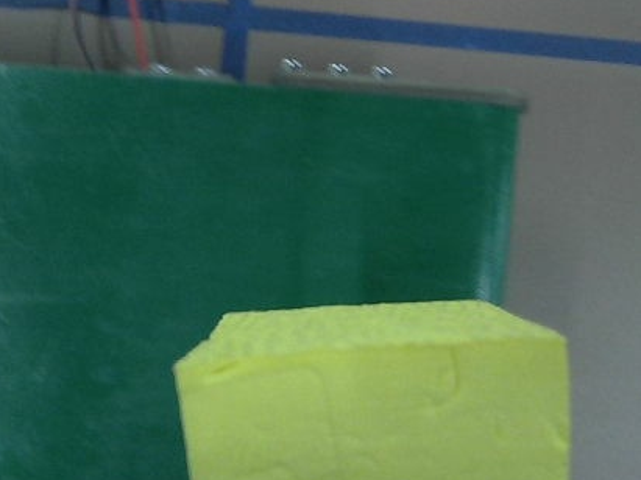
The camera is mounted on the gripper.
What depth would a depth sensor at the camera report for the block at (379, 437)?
About 12.1 cm.
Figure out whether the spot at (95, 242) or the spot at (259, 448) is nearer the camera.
The spot at (259, 448) is closest.
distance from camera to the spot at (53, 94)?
21.5 cm, roughly.
